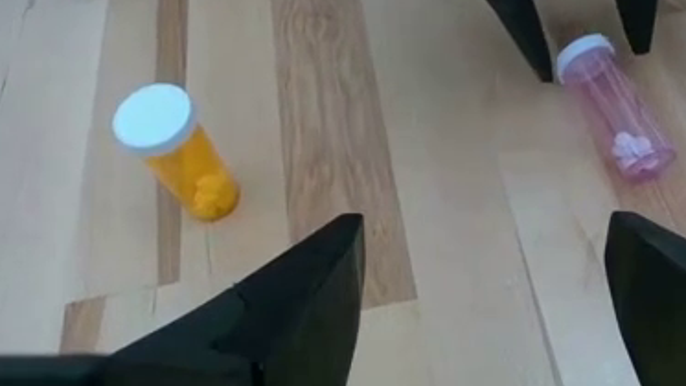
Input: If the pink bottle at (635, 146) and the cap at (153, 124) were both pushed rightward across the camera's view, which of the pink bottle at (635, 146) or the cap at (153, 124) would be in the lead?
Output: the pink bottle
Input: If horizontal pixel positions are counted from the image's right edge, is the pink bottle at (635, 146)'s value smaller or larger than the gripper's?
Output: smaller
